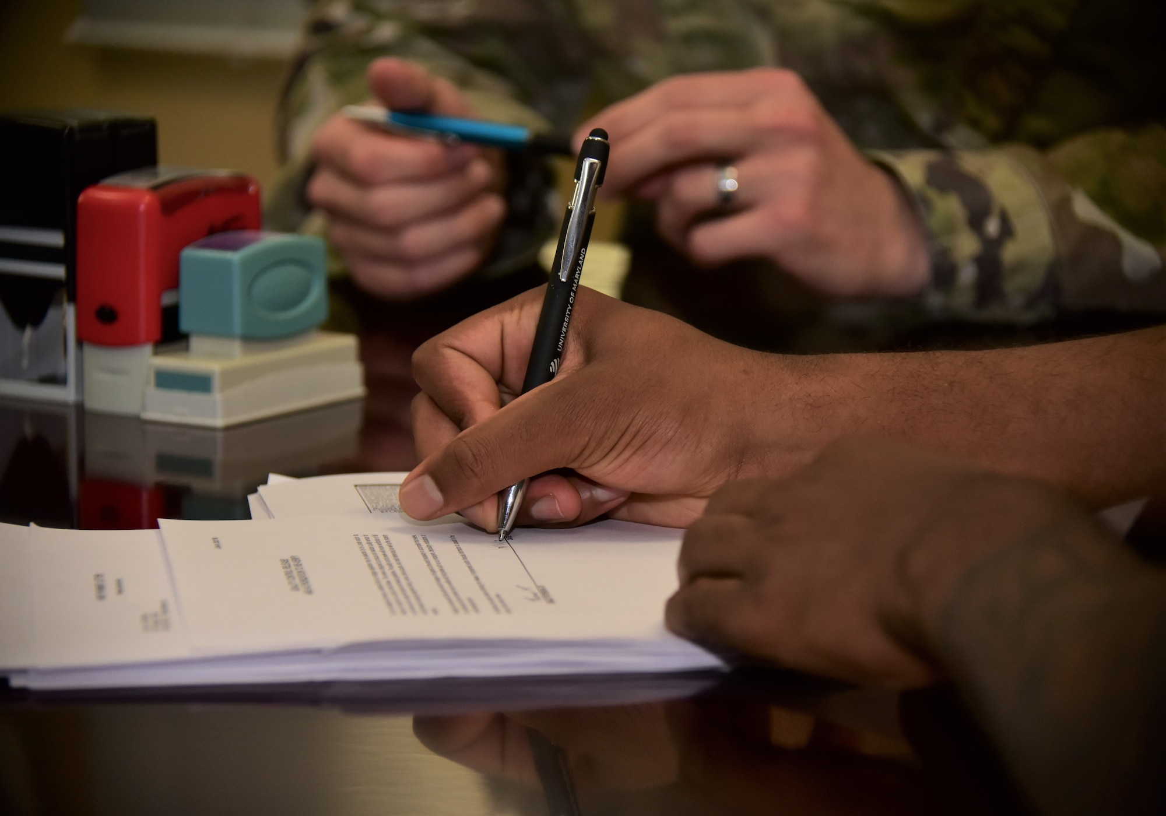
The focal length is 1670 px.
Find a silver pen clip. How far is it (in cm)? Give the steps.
Pixel: (579, 213)
Opposite edges: (563, 281), (592, 158)
Size in pixels = √((592 - 563)² + (281 - 158)²) = 126 px
Real size ≈ 4.0 cm
Distance from the camera = focal length · real size / size in pixels = 1670 · 4.0 / 126 = 53.0 cm
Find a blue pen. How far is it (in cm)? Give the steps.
Pixel: (459, 130)
Opposite edges: (345, 112), (573, 151)
Size in pixels = √((573 - 345)² + (151 - 112)²) = 231 px
Real size ≈ 10.9 cm
Distance from the camera = focal length · real size / size in pixels = 1670 · 10.9 / 231 = 78.8 cm
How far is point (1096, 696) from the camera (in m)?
0.36
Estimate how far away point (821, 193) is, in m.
0.78
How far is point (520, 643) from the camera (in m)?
0.42
